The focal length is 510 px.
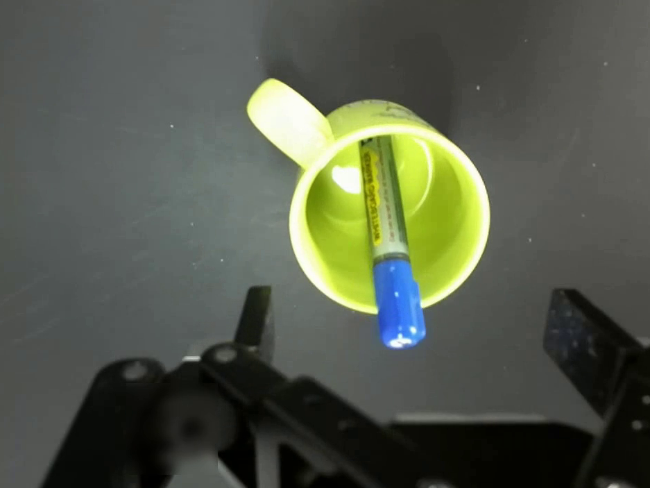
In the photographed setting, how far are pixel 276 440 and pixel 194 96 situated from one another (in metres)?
0.244

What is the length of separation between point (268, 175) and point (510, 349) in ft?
0.685

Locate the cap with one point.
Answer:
[399,295]

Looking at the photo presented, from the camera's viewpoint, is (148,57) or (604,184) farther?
(604,184)

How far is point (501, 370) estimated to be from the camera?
14.50 inches

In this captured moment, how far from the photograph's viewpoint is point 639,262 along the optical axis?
336mm

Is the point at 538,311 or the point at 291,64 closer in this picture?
the point at 291,64

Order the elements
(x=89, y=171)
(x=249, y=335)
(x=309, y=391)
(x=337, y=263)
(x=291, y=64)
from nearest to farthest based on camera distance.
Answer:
1. (x=309, y=391)
2. (x=249, y=335)
3. (x=337, y=263)
4. (x=291, y=64)
5. (x=89, y=171)

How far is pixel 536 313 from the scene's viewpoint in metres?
0.350

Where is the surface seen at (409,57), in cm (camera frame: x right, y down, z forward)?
(4.7, -10.4, 28.6)

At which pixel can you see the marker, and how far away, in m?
(385,221), 0.245 m

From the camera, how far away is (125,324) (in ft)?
1.156

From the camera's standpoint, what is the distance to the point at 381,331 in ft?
0.727

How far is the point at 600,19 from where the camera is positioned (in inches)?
10.99

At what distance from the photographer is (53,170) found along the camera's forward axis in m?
0.309

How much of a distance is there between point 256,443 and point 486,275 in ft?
0.880

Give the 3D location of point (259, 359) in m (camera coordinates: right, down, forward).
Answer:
(-0.015, 0.026, 0.115)

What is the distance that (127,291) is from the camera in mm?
343

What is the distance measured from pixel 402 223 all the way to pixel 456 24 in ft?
0.392
